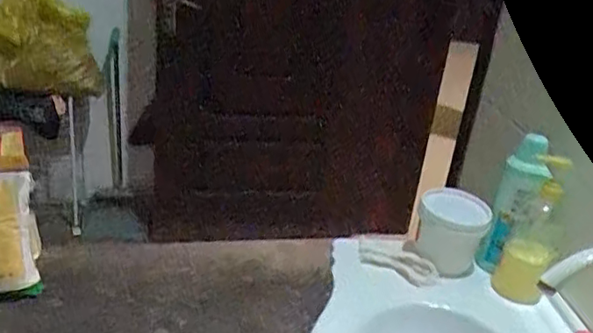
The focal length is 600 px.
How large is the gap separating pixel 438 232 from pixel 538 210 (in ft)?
0.563

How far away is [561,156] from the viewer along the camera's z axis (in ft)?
3.268

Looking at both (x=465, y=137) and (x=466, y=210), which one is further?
(x=465, y=137)

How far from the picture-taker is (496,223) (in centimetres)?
106.7

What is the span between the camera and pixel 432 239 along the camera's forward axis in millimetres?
1061

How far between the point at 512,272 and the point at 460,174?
17.07 inches

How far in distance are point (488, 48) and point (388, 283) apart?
0.615 m

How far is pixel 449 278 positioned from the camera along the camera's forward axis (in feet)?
3.576

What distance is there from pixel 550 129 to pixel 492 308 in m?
0.321

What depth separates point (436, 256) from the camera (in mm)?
1074

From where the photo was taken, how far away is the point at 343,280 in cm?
105.3

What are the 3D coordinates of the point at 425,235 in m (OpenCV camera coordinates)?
(0.228, 0.122, 1.059)

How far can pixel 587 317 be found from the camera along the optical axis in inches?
34.97

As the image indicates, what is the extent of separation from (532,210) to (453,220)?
0.135 metres

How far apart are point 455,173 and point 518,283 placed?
1.644 feet

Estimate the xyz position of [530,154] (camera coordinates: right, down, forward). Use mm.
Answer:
(400, -20, 1021)

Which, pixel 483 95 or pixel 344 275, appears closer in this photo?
pixel 344 275

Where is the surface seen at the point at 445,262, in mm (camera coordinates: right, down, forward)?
(269, 174, 1079)

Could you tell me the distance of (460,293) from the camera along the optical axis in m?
1.038

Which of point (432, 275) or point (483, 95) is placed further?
point (483, 95)

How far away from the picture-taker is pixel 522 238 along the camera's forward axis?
103.1 cm
